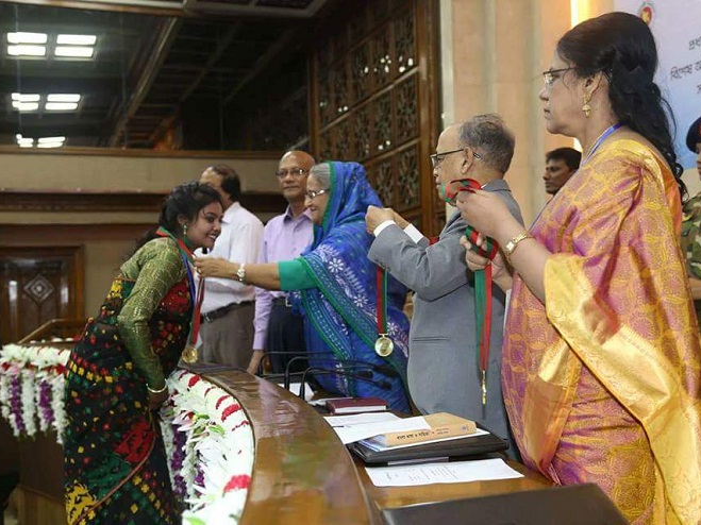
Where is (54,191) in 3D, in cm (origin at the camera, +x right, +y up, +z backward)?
(-302, 72, -851)

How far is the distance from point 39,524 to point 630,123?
4.75m

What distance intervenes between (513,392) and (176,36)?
8220 mm

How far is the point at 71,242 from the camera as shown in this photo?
29.4 ft

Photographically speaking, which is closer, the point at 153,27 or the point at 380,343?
the point at 380,343

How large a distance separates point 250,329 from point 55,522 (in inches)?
74.4

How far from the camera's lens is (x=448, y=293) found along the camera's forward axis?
7.12 feet

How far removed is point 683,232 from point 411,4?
3776 mm

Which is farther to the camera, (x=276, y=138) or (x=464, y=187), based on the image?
(x=276, y=138)

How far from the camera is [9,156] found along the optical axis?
8.67 m

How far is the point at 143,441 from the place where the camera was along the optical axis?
2909 millimetres

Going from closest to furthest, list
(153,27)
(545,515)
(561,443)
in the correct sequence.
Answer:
(545,515) < (561,443) < (153,27)

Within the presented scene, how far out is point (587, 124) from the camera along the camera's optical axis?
162 centimetres

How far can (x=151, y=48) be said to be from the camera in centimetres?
923

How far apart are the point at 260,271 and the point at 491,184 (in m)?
0.96

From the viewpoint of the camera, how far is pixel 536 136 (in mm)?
4906

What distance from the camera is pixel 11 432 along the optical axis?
6457 millimetres

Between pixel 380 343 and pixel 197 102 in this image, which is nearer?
pixel 380 343

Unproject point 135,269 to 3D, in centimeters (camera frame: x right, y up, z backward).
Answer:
(-74, -2, -285)

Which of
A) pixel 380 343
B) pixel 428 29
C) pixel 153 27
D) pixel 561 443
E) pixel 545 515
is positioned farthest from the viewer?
pixel 153 27

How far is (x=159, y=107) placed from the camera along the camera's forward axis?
32.3 ft

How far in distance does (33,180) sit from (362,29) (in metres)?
3.82

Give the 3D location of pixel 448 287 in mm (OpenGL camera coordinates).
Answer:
(250, -64, -2114)
